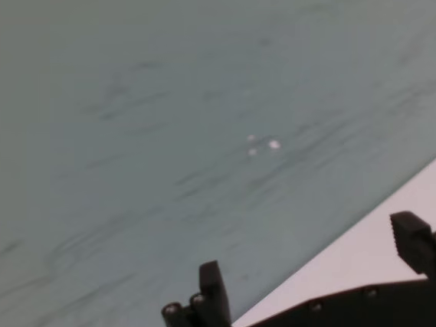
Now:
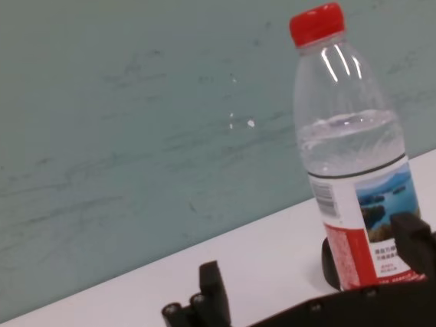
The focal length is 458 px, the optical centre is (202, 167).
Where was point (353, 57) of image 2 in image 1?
out of view
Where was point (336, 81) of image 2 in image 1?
out of view
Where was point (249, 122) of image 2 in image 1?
[271, 143]
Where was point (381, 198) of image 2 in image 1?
out of view
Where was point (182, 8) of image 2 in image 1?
[174, 1]
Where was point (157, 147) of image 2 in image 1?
[167, 197]
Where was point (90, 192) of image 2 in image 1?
[84, 283]
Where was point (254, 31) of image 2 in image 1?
[262, 26]
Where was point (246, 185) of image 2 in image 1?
[280, 226]
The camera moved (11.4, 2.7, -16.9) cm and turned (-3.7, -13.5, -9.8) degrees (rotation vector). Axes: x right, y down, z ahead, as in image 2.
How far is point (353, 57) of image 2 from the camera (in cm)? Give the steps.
Same point in image 1: out of view, so can't triangulate
Estimated depth ≈ 28.5 cm
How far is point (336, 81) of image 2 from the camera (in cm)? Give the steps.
Same point in image 1: out of view, so can't triangulate
Estimated depth ≈ 28.3 cm
